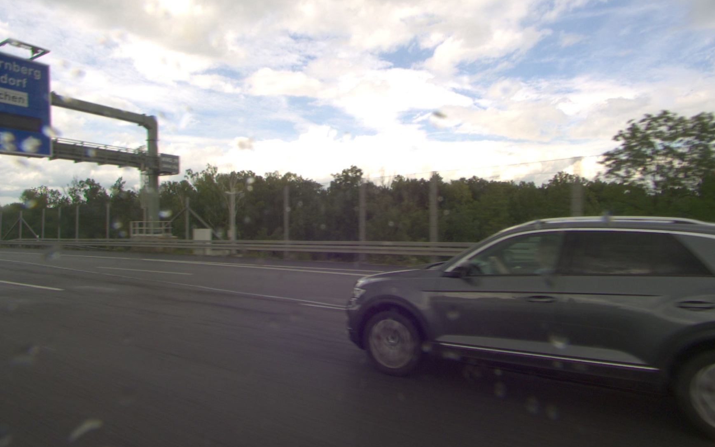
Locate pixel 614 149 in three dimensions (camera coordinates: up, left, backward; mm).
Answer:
(6854, -24754, -39972)

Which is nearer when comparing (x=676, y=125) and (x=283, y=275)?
(x=283, y=275)

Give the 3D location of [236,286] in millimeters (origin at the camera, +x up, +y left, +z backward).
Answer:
(-1617, 3250, -10714)

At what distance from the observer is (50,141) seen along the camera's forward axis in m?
24.2

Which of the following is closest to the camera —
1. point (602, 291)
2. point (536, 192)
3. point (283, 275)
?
point (602, 291)

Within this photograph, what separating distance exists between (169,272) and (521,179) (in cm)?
1418

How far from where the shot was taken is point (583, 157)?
1576 centimetres

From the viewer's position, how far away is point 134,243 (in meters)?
30.0

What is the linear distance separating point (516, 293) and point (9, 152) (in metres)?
28.9

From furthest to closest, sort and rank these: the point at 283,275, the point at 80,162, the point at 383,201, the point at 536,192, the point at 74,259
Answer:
the point at 536,192 → the point at 383,201 → the point at 80,162 → the point at 74,259 → the point at 283,275

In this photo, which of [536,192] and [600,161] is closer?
[600,161]

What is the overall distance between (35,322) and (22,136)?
74.7ft

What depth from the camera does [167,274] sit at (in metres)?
13.3

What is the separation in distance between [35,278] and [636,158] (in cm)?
4404

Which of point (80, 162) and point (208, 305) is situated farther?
point (80, 162)

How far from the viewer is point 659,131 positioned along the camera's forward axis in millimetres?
41254

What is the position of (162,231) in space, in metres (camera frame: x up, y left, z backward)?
(-0.69, 17.14, -34.82)

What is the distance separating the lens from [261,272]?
14296 millimetres

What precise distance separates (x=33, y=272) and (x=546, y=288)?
17.4 meters

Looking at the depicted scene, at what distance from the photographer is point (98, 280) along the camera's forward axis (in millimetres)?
11859

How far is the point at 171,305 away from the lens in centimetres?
784

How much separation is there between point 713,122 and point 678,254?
160 ft

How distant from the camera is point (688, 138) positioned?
41925mm
